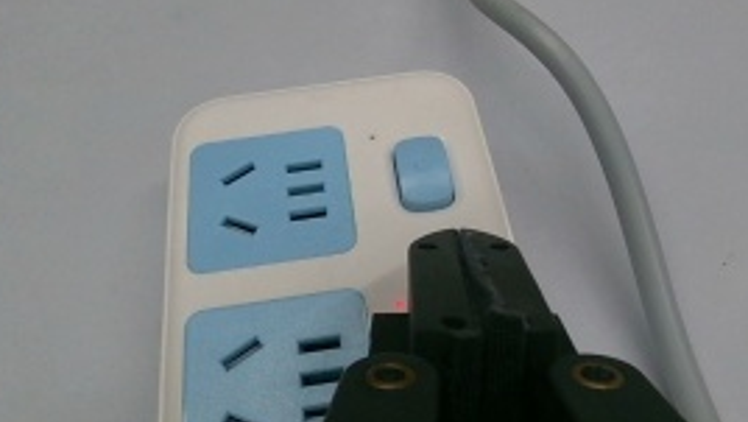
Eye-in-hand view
* **the blue switch at <422, 157> grasp width:** 1.2 centimeters
* **the blue switch at <422, 157> distance to camera:** 13.0 centimeters
* **point-to-point distance the blue switch at <422, 157>–the power strip at <327, 171>:** 2.1 centimeters
* **the power strip at <327, 171> z-depth:** 13.0 centimeters
